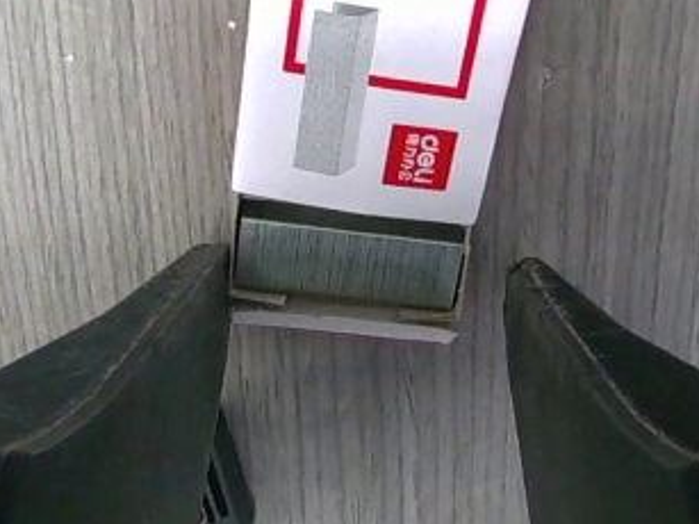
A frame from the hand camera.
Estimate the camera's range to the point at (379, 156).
Around 13.1 cm
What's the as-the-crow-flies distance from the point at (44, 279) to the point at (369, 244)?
Around 5.7 cm
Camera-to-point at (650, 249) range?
Around 15.4 cm
